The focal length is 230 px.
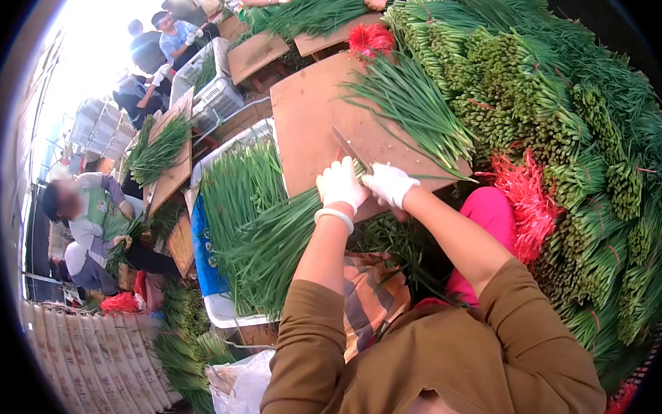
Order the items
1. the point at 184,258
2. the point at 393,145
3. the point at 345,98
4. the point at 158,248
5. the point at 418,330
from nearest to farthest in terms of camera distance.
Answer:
1. the point at 418,330
2. the point at 393,145
3. the point at 345,98
4. the point at 184,258
5. the point at 158,248

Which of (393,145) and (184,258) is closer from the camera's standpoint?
(393,145)

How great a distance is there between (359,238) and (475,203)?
1.465 feet

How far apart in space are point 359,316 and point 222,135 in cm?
143.6

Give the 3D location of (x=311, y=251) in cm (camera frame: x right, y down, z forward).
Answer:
(-3.1, 7.1, 35.7)

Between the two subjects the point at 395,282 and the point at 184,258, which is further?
the point at 184,258

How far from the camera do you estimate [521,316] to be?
0.507 feet

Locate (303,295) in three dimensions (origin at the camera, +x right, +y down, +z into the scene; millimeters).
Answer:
(-39, 123, 297)

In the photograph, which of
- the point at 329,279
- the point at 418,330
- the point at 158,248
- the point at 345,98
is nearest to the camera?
the point at 418,330

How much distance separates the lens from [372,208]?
1.785ft

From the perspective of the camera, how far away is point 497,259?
232 millimetres

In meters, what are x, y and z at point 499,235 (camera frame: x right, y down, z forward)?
(0.329, 0.055, 0.350)

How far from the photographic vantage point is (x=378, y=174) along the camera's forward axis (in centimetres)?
41.8

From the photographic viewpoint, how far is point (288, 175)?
62.4 centimetres

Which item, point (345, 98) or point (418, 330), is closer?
point (418, 330)

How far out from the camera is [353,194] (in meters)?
0.447

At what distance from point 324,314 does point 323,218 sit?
0.181 meters

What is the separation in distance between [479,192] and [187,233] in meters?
1.131

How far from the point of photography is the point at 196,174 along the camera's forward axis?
837mm

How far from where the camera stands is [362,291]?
1.509ft

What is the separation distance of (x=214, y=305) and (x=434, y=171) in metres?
0.818

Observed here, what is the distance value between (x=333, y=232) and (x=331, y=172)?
0.159 m

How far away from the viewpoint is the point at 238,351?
34.02 inches
